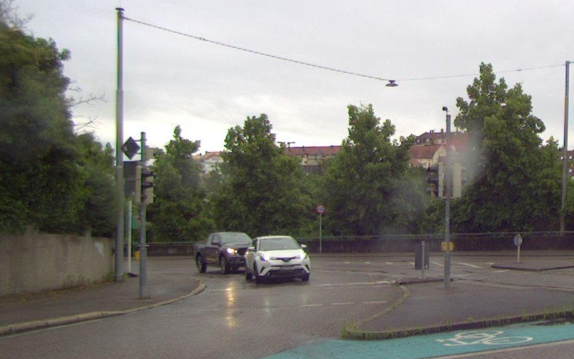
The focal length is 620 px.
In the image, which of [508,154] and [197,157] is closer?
[508,154]

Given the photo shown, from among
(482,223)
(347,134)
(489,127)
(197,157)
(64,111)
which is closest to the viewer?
(64,111)

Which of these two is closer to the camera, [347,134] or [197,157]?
[347,134]

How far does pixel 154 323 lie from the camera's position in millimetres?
10819

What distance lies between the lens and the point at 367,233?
40227 mm

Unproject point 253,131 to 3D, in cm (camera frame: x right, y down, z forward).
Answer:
(-224, -334, 4671)

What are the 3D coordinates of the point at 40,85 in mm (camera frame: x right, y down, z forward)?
(-5708, -2126, 16430)

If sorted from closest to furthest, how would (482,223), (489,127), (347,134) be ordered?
(489,127)
(482,223)
(347,134)

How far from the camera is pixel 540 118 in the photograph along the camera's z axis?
32.6 metres

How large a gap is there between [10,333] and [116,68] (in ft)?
44.8

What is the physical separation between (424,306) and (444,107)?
6.96 m

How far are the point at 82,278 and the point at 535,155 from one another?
75.2ft

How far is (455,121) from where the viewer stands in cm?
3479

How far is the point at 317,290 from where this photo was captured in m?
15.2

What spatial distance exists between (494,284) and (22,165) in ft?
37.5

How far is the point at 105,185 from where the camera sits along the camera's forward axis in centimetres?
2048

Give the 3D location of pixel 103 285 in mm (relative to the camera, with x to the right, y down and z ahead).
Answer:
(-4921, 2848, 18277)

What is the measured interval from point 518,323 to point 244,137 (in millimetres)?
39377

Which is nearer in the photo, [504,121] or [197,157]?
[504,121]

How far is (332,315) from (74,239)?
36.6ft

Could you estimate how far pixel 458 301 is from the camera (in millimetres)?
10416

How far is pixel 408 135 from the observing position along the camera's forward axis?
39.6 metres

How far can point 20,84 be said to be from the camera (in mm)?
15025
